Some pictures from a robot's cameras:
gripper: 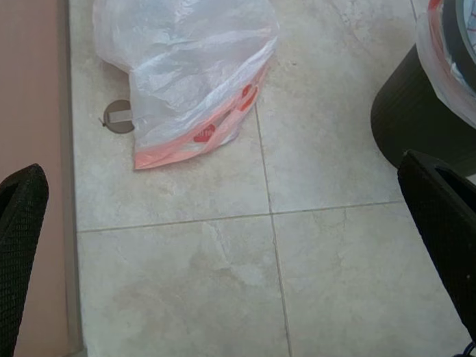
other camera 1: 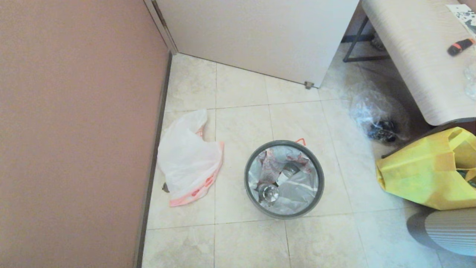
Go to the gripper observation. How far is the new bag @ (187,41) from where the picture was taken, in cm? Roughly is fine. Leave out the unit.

63

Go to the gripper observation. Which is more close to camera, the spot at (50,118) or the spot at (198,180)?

spot at (50,118)

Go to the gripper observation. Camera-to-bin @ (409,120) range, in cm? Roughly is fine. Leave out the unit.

64

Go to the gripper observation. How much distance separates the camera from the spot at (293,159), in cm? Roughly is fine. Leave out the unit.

73

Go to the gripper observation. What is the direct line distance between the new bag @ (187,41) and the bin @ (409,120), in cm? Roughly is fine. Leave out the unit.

33

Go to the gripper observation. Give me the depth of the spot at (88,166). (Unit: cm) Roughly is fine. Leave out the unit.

67

